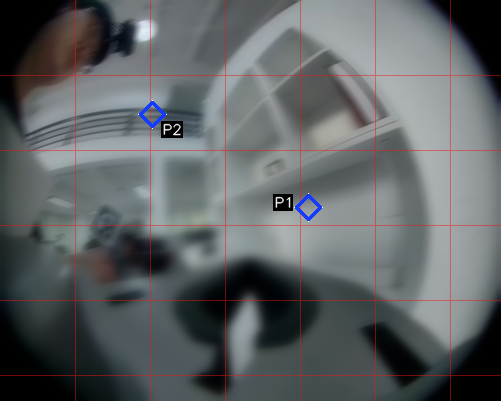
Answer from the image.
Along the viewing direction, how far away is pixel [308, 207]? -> approx. 58.2 cm
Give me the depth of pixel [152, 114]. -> approx. 185.6 cm
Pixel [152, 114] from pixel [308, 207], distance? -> approx. 343.3 cm
